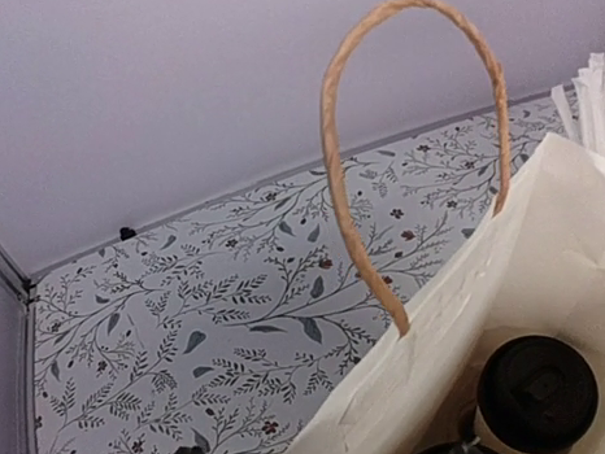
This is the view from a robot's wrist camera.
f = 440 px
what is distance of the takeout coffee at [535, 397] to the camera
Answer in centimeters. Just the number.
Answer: 24.7
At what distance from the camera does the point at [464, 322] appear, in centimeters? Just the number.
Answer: 22.2
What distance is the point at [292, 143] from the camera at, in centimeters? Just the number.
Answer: 63.3
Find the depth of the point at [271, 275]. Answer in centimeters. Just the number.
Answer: 51.3
